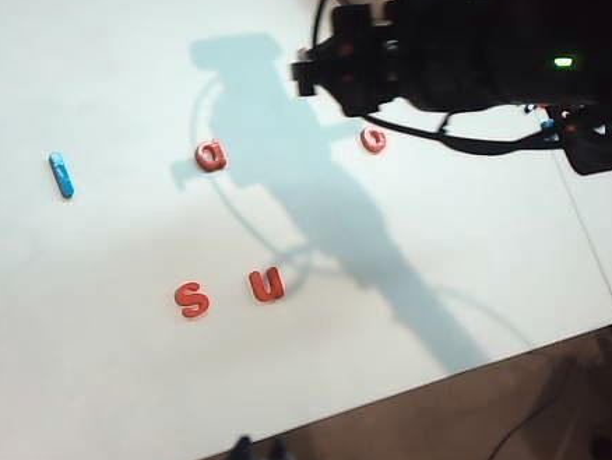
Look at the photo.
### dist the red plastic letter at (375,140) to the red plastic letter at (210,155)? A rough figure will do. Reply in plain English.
The distance separating the red plastic letter at (375,140) and the red plastic letter at (210,155) is roughly 16cm.

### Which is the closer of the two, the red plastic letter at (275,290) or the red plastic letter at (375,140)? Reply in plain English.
Out of the red plastic letter at (275,290) and the red plastic letter at (375,140), closest to the camera is the red plastic letter at (275,290).

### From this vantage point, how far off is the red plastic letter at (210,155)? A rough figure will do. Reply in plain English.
Judging by eye, the red plastic letter at (210,155) is 49cm from the camera.

